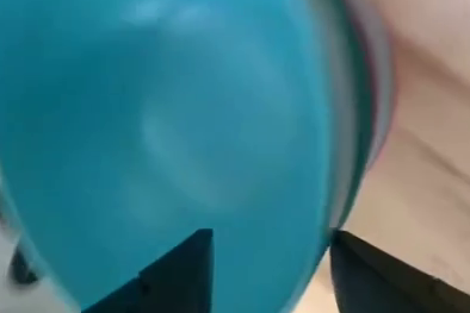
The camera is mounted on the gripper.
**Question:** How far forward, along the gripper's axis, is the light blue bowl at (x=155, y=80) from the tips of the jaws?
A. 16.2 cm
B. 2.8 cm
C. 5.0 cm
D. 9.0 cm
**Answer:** D. 9.0 cm

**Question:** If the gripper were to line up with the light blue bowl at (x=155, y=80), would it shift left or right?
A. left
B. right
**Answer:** A. left

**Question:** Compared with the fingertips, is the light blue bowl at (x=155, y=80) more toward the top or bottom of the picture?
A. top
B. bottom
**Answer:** A. top

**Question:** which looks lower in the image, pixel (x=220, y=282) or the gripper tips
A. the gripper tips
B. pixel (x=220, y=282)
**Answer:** B. pixel (x=220, y=282)

